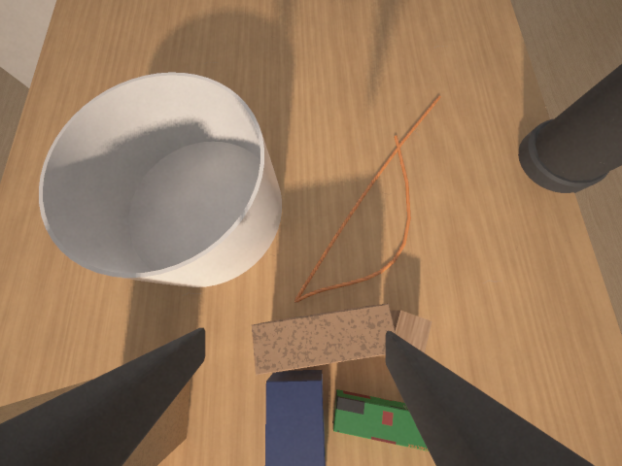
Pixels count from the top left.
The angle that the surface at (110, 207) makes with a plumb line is 1°.
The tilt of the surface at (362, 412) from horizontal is 0°.
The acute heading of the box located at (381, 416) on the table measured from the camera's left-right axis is 9°.
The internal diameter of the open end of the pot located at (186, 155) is 18 cm.
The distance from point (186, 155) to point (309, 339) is 28 cm.
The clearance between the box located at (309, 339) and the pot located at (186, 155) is 6 cm.
